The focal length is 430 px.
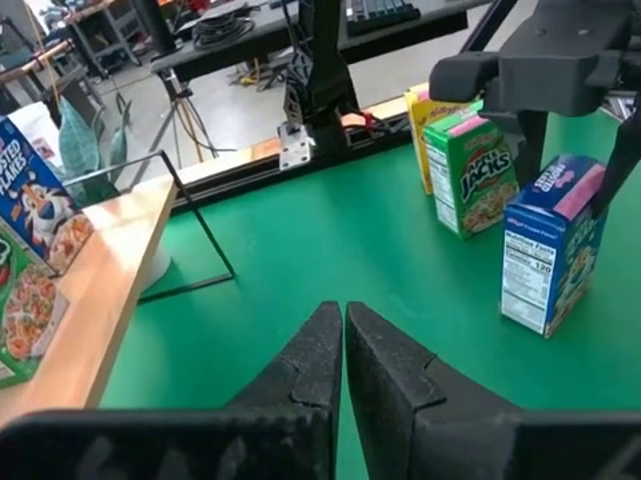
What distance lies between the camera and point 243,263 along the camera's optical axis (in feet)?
1.783

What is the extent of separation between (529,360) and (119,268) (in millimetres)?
329

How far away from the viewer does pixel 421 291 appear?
16.55 inches

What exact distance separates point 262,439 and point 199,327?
0.468 m

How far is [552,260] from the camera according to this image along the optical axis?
293 mm

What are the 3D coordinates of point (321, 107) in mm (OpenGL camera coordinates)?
(0, 186, -608)

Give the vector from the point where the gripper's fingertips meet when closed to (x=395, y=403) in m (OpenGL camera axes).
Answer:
(0.006, -0.004, 0.045)

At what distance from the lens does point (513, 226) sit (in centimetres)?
30.1

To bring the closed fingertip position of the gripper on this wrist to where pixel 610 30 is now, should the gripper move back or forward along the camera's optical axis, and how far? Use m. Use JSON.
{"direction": "forward", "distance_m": 0.088}

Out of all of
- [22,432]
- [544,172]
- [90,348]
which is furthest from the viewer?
[544,172]

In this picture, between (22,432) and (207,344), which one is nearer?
(22,432)

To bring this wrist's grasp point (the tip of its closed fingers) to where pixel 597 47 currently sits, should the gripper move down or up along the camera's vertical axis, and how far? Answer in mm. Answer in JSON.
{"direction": "up", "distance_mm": 106}

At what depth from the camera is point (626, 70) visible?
9.39 inches

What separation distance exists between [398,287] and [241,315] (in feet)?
0.568

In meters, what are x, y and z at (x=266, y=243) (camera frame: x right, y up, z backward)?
(-0.071, -0.004, -0.562)

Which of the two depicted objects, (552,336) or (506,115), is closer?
(506,115)

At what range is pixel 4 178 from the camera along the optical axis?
1.070 ft

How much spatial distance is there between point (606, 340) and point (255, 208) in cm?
45.2

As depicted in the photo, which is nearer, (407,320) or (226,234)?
(407,320)

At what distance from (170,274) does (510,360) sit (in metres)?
0.422

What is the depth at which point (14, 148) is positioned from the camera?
34.2 centimetres

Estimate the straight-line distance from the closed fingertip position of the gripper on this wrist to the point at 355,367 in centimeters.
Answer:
2.2

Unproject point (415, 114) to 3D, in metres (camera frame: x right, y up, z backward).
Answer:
(0.103, 0.138, -0.477)

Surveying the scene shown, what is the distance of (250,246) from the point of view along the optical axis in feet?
1.859

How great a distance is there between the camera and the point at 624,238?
15.79 inches

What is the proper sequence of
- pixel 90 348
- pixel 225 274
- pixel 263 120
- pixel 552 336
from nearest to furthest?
pixel 90 348, pixel 552 336, pixel 225 274, pixel 263 120

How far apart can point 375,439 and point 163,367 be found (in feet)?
1.384
